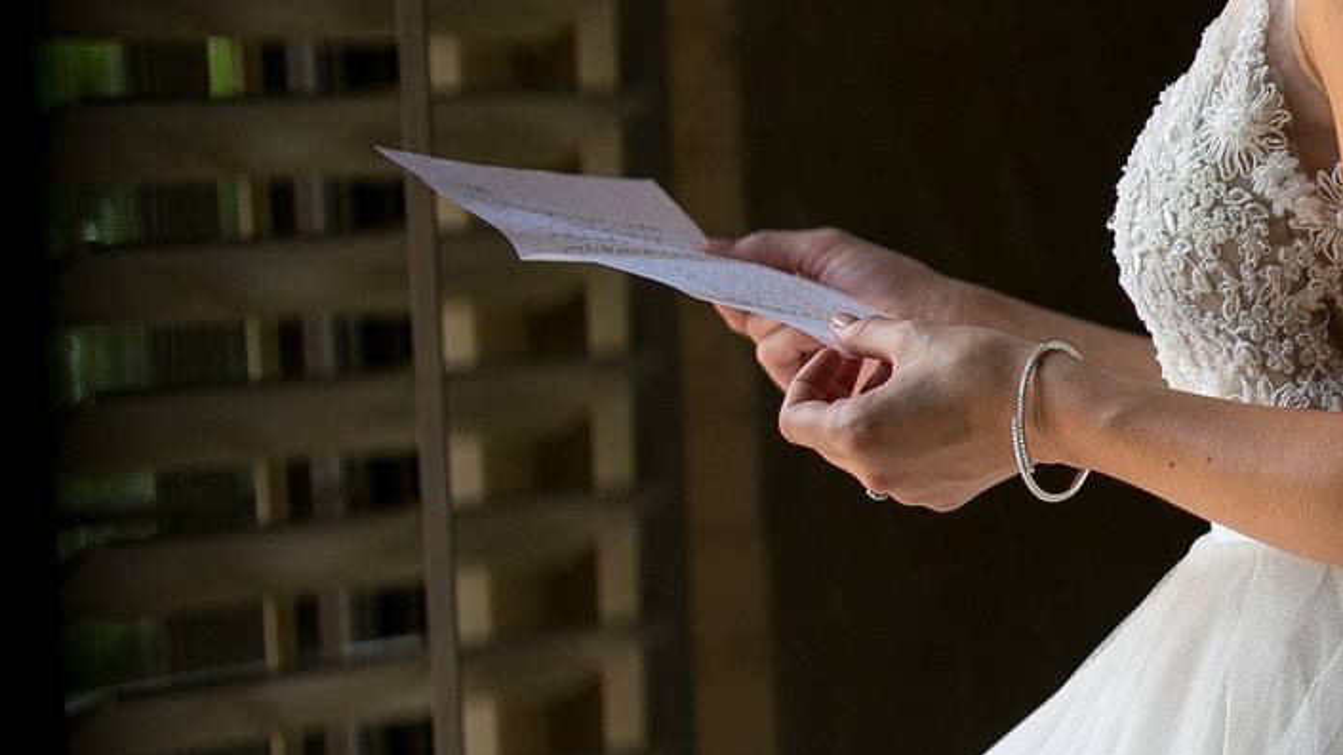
**Question:** What's the biggest dimension of the rhinestone bracelet at pixel x=1022, y=424? [cm] Round it. Just the number.
**Answer:** 6

**Question:** How far are the rhinestone bracelet at pixel x=1022, y=424 and the folded paper note at pixel x=625, y=237 from each other? [cm] Round it. Just the number.
**Answer:** 21

**Question:** How far into the scene is the folded paper note at pixel x=625, y=237, counting from the camera? [cm] Round it. Just the number.
**Answer:** 136

